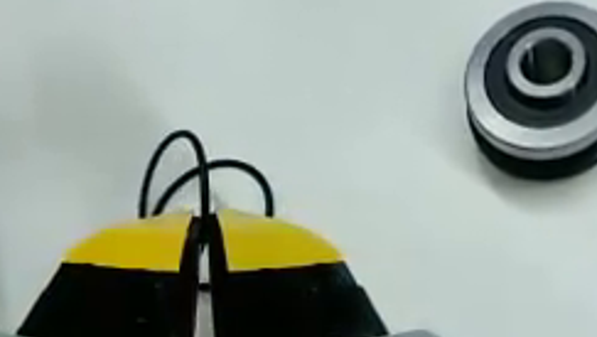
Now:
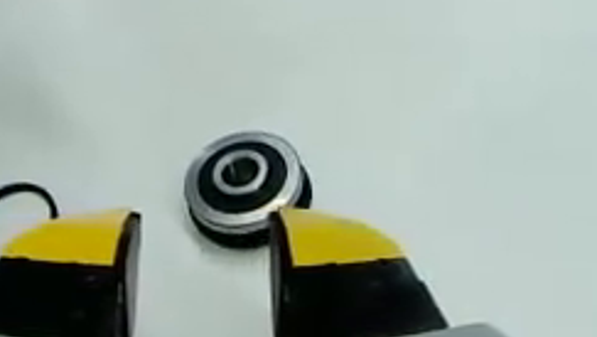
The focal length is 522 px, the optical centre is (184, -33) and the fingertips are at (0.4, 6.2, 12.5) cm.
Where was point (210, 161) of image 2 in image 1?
[493, 56]
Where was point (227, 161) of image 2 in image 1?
[522, 51]
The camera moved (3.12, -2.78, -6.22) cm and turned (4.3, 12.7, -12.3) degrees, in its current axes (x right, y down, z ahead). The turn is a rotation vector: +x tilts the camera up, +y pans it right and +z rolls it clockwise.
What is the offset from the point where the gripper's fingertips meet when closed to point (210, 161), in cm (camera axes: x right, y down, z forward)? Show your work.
Match in image 1: (493, 56)
Lens distortion: too large to triangulate
Depth ≈ 17.6 cm
Right of the camera ≈ 0.9 cm
Down from the camera ≈ 6.8 cm
Offset = (right, down, depth) − fingertips = (0.9, 6.8, 17.6) − (0.4, 6.2, 12.5) = (0.5, 0.6, 5.1) cm
Between the fingers? no
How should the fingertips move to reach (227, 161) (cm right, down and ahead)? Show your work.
Match in image 1: (522, 51)
Lens distortion: too large to triangulate
Depth ≈ 17.3 cm
Right of the camera ≈ 1.5 cm
Down from the camera ≈ 6.7 cm
Offset = (right, down, depth) − fingertips = (1.5, 6.7, 17.3) − (0.4, 6.2, 12.5) = (1.1, 0.5, 4.8) cm
Between the fingers? no
